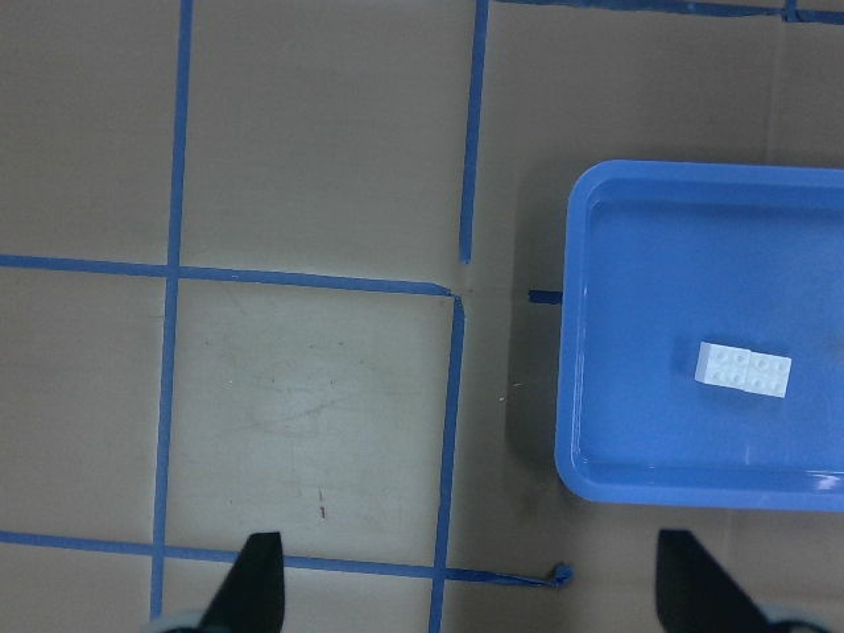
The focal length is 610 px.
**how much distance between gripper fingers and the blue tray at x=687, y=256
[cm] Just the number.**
40.5

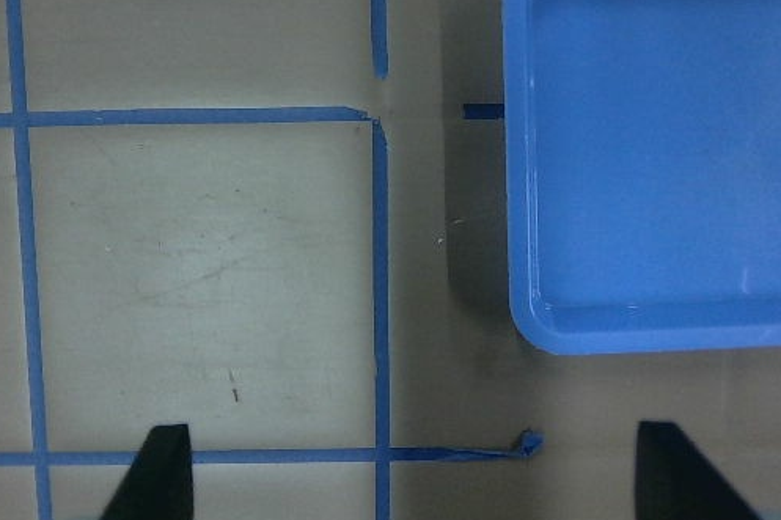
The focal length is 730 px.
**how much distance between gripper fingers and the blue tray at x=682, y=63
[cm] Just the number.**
39.6

